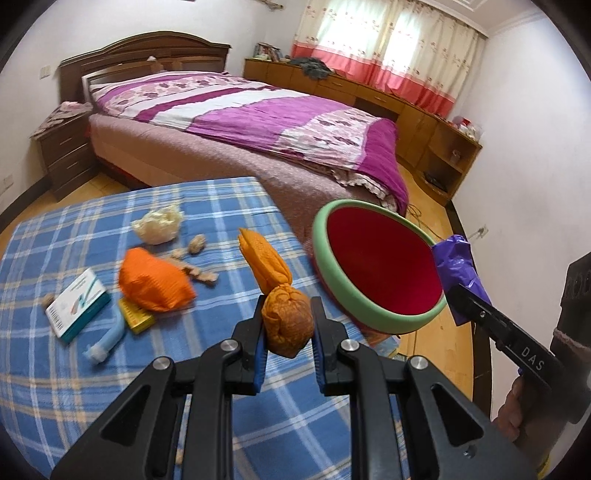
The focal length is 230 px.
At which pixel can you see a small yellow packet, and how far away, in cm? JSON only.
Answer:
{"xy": [136, 315], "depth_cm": 18.7}

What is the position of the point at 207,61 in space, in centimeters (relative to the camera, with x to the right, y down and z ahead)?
(-99.0, -210.1, 184.1)

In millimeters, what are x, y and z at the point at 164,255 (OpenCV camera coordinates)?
(-171, 15, 269)

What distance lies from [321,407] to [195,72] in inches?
104.86

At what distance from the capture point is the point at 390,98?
223.1cm

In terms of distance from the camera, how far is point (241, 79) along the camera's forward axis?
6.603 feet

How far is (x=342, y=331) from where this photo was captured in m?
0.09

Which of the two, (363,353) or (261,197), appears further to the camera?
(261,197)

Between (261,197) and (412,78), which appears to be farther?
(412,78)

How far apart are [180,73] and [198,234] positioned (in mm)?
2273

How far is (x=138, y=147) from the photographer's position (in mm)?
857

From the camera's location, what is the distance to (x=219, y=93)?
1348 mm

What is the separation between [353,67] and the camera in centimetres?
238.5

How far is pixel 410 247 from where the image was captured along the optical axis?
1.339 ft

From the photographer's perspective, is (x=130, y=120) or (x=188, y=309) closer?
(x=188, y=309)

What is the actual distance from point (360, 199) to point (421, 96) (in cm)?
288.9

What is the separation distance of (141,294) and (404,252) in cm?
44.4

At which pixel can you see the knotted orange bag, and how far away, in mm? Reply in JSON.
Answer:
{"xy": [285, 319], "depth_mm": 86}

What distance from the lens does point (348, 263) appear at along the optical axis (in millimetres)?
485
